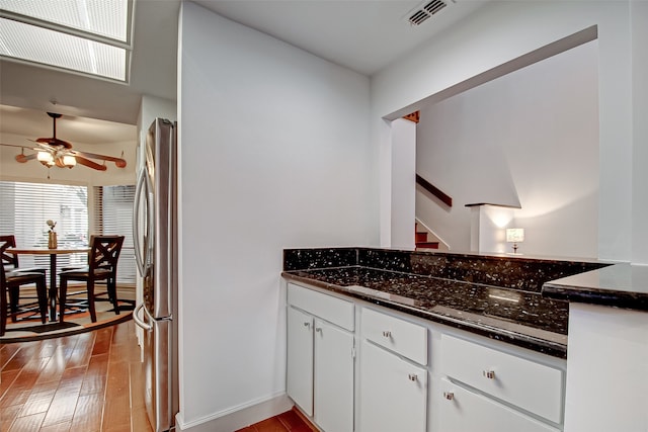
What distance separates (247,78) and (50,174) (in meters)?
5.22

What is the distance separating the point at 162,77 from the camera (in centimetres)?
270

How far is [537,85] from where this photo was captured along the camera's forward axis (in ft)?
12.6

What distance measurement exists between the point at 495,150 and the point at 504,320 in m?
3.87

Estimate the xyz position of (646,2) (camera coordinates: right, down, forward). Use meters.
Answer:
(1.28, -0.85, 1.22)

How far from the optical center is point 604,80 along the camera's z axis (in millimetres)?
1356

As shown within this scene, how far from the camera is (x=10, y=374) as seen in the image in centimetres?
256

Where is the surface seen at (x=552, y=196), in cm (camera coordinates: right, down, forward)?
(273, -23, 369)

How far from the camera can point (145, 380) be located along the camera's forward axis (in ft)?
7.03

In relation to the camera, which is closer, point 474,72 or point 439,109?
point 474,72

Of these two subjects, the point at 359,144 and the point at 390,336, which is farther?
the point at 359,144

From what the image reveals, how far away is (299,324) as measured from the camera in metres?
2.00

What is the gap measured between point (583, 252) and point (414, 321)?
3.31 metres

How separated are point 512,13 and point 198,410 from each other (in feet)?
9.34

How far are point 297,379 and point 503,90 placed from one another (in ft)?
14.4

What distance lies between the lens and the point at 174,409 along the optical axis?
1.87m

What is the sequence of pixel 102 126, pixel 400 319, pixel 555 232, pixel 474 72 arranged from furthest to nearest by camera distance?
pixel 102 126 > pixel 555 232 > pixel 474 72 > pixel 400 319

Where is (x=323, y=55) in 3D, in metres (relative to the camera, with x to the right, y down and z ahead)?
(0.00, -1.22, 2.34)

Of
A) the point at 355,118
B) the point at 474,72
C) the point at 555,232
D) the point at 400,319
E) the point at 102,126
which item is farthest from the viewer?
the point at 102,126

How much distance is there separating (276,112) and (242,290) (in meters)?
1.23

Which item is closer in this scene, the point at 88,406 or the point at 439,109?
the point at 88,406

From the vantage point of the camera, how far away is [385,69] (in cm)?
251

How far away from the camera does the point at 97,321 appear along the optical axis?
3965mm
